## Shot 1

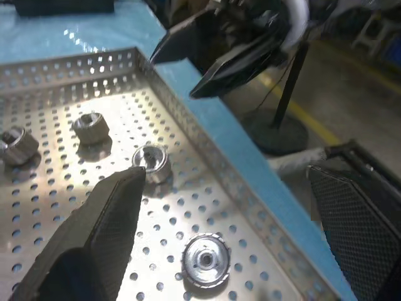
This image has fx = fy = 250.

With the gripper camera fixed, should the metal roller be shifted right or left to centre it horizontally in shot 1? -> right
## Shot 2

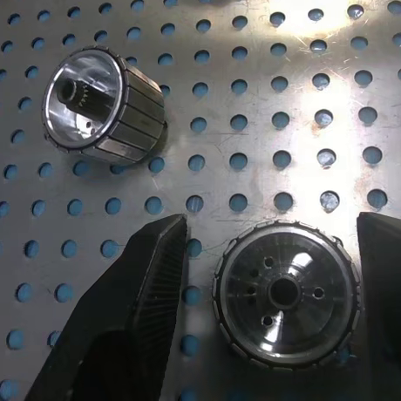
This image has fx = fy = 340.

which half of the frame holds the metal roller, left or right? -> left
